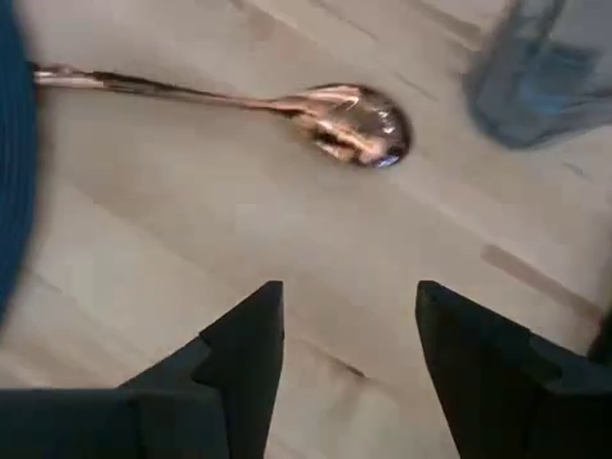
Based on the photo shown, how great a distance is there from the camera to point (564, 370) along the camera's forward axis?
0.200ft

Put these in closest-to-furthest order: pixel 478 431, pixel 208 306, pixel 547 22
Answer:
pixel 478 431
pixel 547 22
pixel 208 306

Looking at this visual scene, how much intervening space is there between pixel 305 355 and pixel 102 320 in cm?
10.2

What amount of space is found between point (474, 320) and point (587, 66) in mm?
103

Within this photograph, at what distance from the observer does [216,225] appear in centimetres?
21.0

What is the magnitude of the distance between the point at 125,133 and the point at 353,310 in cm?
14.8

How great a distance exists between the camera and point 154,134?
0.215 m

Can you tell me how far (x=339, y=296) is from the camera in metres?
0.206

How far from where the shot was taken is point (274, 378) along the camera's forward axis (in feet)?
0.297

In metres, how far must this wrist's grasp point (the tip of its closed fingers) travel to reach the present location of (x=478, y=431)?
0.043

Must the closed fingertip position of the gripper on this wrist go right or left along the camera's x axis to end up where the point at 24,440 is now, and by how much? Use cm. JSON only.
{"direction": "left", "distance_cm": 3.7}

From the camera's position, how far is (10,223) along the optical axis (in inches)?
8.29

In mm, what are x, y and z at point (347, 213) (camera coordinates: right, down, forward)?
(21, -8, 210)

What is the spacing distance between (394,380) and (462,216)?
8.9cm

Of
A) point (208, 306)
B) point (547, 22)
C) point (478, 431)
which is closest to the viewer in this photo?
point (478, 431)

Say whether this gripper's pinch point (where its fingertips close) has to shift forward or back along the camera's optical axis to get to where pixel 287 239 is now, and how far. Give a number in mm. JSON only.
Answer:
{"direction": "forward", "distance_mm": 100}

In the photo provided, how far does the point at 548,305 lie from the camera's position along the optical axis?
0.205 metres

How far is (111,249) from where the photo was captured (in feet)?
0.688

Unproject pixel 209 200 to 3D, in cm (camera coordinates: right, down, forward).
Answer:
(-4.9, -1.5, 21.1)

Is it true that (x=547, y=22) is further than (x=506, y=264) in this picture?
No

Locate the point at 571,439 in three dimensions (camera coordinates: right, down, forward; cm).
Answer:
(3.4, 2.7, 5.2)

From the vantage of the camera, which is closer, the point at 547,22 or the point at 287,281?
the point at 547,22

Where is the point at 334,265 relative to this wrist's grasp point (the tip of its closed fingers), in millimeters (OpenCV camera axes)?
(2, -1, 99)

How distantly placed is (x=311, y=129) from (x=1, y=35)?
6.80 inches

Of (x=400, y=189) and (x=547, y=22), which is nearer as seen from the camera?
(x=547, y=22)

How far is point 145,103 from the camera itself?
0.713ft

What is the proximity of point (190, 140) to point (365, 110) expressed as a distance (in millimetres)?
92
